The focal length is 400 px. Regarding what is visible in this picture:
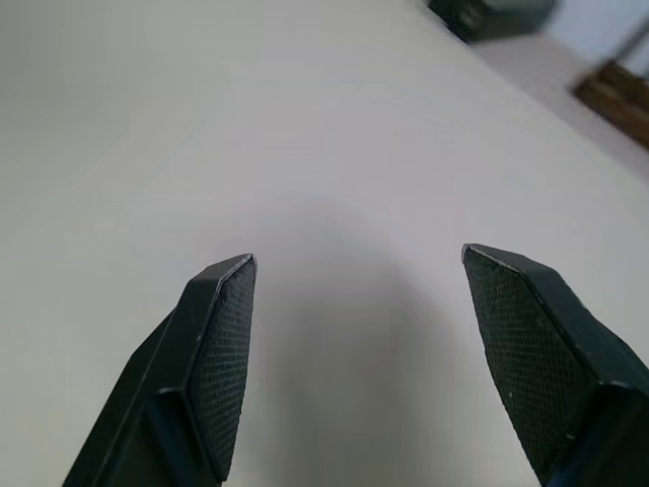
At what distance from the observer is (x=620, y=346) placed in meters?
0.06

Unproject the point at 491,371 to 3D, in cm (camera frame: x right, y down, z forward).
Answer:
(3.7, 2.8, 8.7)

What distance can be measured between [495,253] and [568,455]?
4.1 centimetres

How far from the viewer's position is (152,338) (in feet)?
0.22

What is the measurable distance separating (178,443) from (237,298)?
3.0cm

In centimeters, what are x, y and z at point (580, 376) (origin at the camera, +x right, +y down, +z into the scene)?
(3.8, 2.0, 5.8)

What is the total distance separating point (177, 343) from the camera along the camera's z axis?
0.210ft

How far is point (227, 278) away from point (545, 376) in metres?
0.06

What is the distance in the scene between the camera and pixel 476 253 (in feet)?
0.31

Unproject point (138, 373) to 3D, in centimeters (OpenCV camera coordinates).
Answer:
(-2.8, 2.0, 6.1)

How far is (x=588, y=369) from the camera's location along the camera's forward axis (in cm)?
5.7

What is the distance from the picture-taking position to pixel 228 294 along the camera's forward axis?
0.251 feet

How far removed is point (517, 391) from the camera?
0.07 meters

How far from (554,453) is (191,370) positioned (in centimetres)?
5.9

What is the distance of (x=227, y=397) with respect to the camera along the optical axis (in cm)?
7.3

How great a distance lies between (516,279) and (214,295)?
5.6 cm

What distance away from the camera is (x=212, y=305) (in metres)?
0.07
